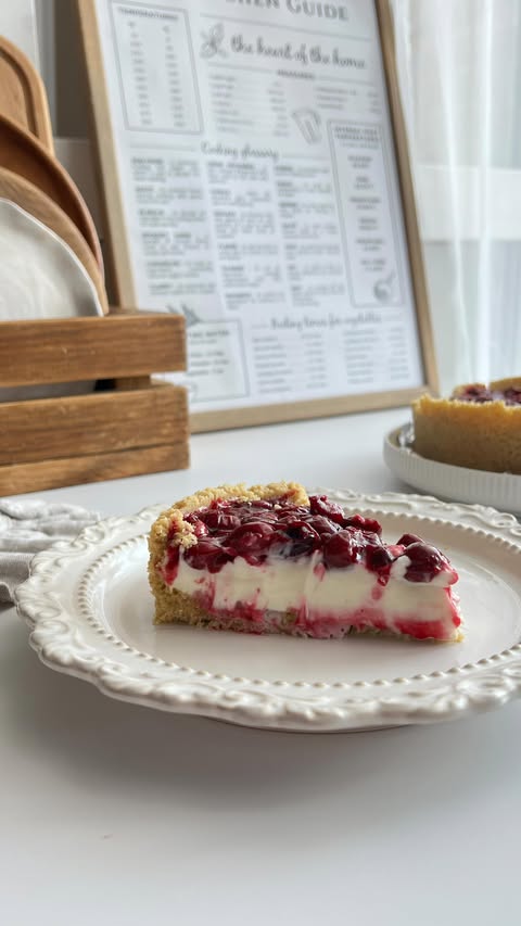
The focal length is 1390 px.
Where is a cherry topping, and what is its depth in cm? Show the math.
Location: (302, 538)
Edges: (174, 532), (445, 558)
Size in the image = √((445 − 174)² + (558 − 532)²) = 272 px
True size ≈ 10.2 cm
Distance from the camera = focal length × true size ÷ size in the image = 1390 × 10.2 ÷ 272 = 52.1 cm
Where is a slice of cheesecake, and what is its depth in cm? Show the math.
Location: (294, 569)
Edges: (149, 545), (455, 595)
Size in the image = √((455 − 149)² + (595 − 545)²) = 310 px
True size ≈ 11.5 cm
Distance from the camera = focal length × true size ÷ size in the image = 1390 × 11.5 ÷ 310 = 51.6 cm
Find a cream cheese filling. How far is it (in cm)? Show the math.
Location: (317, 590)
Edges: (174, 581), (454, 598)
Size in the image = √((454 − 174)² + (598 − 581)²) = 281 px
True size ≈ 10.4 cm
Distance from the camera = focal length × true size ÷ size in the image = 1390 × 10.4 ÷ 281 = 51.4 cm
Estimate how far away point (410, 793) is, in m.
0.43
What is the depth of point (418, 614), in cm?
50.2
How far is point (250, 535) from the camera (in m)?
0.52
